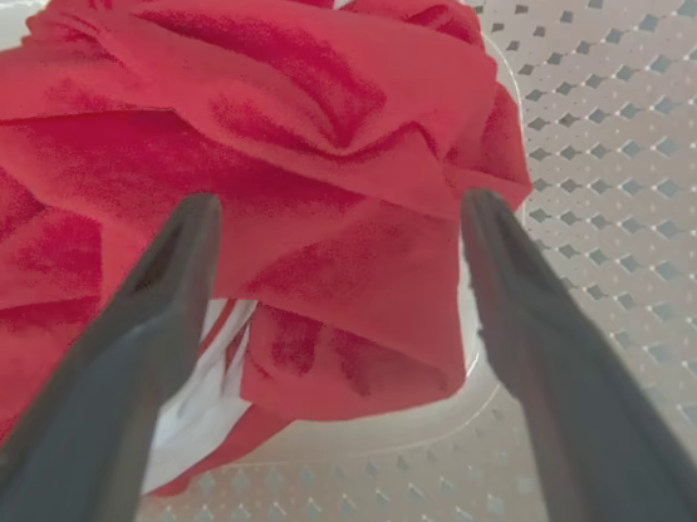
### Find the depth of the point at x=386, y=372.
Its depth is about 6.8 in.

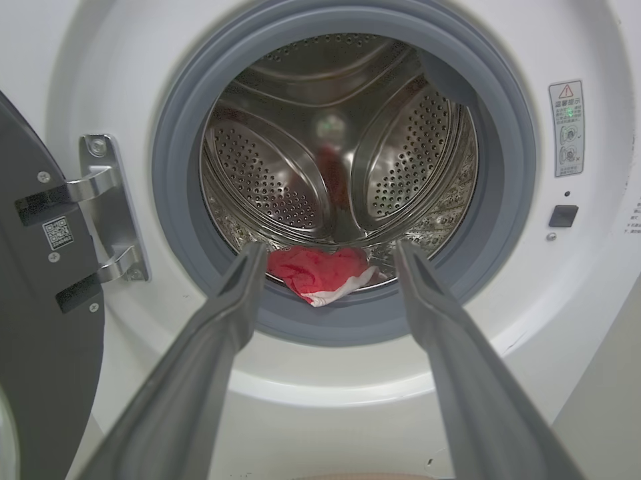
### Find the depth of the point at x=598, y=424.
Its depth is about 23.6 in.

